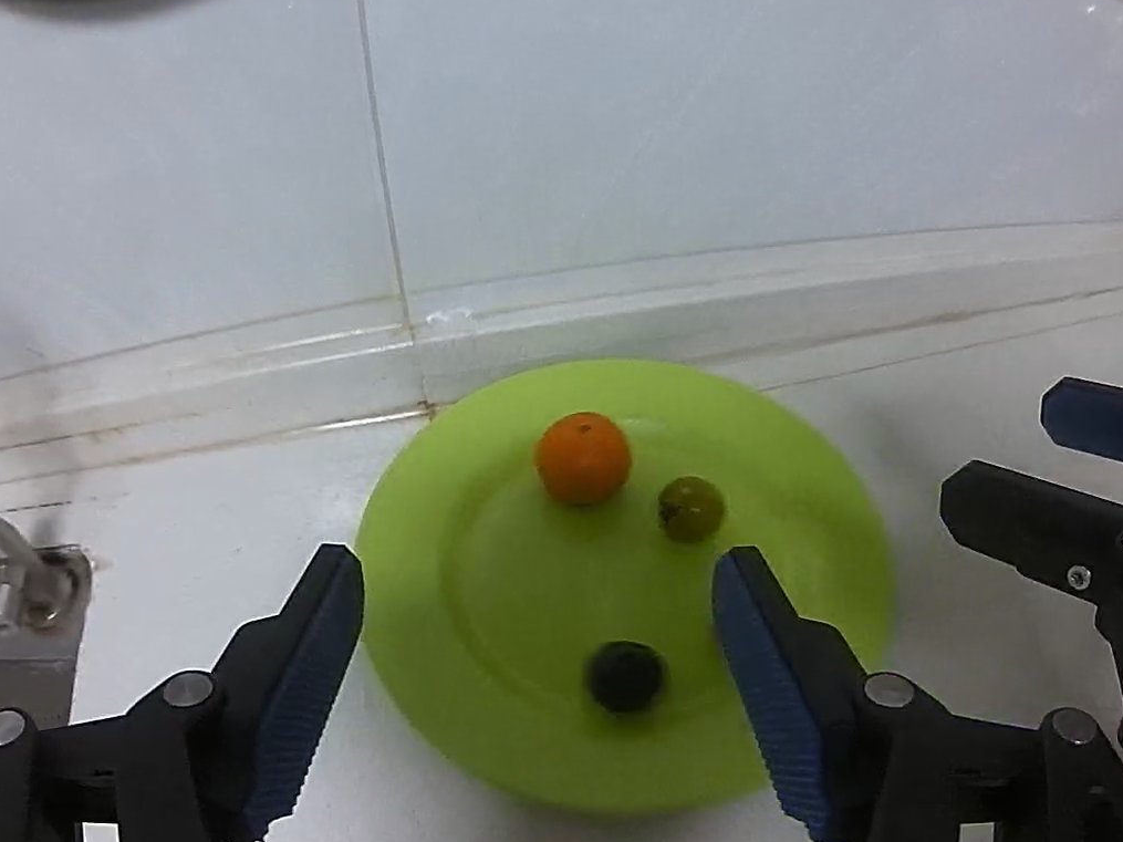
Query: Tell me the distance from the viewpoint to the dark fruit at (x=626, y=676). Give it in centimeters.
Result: 21 centimeters
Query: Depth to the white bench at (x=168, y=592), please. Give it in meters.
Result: 0.27 meters
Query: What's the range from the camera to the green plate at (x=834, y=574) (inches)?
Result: 10 inches
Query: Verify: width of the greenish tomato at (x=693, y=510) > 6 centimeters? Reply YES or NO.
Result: NO
